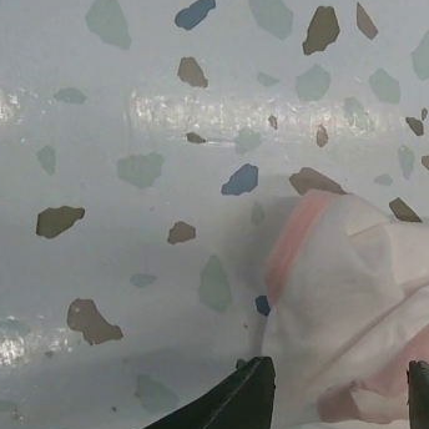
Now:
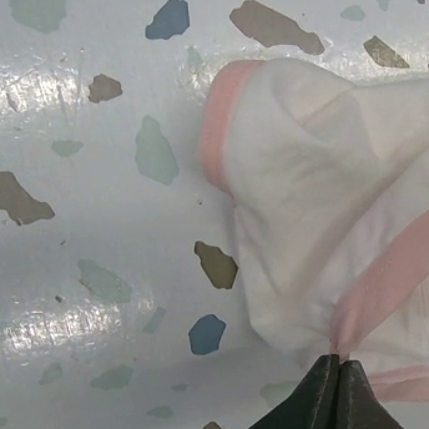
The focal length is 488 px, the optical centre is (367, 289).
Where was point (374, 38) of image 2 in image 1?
[397, 199]
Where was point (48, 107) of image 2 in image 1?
[132, 247]
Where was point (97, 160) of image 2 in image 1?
[166, 290]
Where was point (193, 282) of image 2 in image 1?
hidden
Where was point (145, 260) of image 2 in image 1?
[193, 374]
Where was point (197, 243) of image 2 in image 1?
[238, 361]
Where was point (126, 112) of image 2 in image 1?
[196, 252]
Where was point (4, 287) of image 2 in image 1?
[68, 398]
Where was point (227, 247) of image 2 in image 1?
hidden
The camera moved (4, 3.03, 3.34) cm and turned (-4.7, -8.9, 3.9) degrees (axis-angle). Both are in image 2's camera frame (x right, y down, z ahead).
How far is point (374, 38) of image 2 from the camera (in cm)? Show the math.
Same point in image 1: (397, 199)
Lens distortion: small
With the camera's turn undone = (397, 199) rotated by (4.7, 8.9, -3.9) degrees = (468, 150)
Parallax in y = 150 - 38 = 112 px
Pixels from centre = 150 - 289 = -139 px
Depth = (focal length × move down - pixels from centre × move ahead) / parallax = (488 × 3.03 - (-139) × 3.34) / 112 = (1478.64 - (-464.26)) / 112 = 1942.9 / 112 = 17.3 cm
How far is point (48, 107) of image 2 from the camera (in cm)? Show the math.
Same point in image 1: (132, 247)
Lens distortion: too large to triangulate
Depth by eye ≈ 14.5 cm
